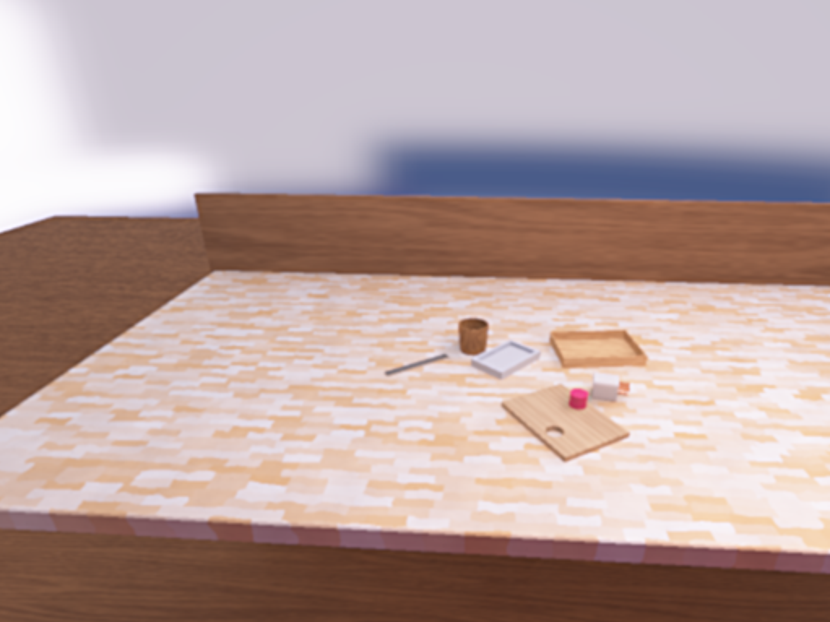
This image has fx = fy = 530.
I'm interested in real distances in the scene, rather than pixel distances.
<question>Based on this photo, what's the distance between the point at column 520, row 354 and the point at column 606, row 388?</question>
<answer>17.1 centimetres</answer>
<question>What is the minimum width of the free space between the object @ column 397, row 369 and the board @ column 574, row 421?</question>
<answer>16.0 centimetres</answer>
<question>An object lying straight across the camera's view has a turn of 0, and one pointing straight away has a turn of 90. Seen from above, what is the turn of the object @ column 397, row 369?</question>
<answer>29 deg</answer>
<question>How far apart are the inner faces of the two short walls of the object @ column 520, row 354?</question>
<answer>8.6 centimetres</answer>
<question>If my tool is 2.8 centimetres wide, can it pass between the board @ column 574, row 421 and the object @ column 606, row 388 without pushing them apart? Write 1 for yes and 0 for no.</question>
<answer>0</answer>
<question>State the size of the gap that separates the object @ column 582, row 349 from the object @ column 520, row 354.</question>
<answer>2.9 centimetres</answer>
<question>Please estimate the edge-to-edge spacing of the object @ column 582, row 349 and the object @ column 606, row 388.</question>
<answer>6.7 centimetres</answer>
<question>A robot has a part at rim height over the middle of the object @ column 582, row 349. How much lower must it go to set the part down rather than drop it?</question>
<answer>1.7 centimetres</answer>
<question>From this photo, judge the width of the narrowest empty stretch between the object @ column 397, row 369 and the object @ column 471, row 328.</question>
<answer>2.7 centimetres</answer>
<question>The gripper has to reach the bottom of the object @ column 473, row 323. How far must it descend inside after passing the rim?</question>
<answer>4.0 centimetres</answer>
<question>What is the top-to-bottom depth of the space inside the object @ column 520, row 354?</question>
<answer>0.8 centimetres</answer>
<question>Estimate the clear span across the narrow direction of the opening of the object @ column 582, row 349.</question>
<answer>9.4 centimetres</answer>
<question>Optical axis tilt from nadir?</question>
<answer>67 deg</answer>
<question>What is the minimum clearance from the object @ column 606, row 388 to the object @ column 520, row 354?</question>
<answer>11.3 centimetres</answer>
